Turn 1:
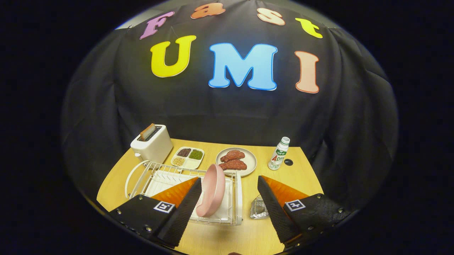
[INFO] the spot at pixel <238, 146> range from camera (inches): 29
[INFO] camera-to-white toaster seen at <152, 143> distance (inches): 18
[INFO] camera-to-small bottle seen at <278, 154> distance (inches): 18
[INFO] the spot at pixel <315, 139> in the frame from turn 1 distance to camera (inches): 28
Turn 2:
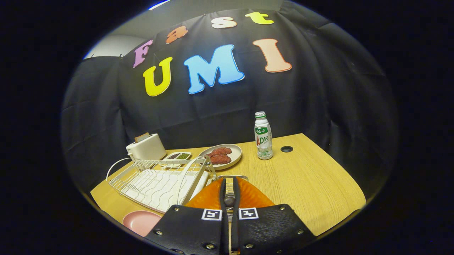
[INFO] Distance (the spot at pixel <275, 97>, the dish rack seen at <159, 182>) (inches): 28
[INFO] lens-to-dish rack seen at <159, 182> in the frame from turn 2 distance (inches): 14
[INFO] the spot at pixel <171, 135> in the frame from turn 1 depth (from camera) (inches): 30
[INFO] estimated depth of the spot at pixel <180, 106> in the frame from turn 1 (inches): 25
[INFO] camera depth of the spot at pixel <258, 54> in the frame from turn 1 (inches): 17
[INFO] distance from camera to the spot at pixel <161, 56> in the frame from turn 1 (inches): 18
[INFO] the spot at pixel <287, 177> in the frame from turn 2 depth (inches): 11
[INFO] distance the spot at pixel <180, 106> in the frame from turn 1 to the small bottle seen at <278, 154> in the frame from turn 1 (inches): 24
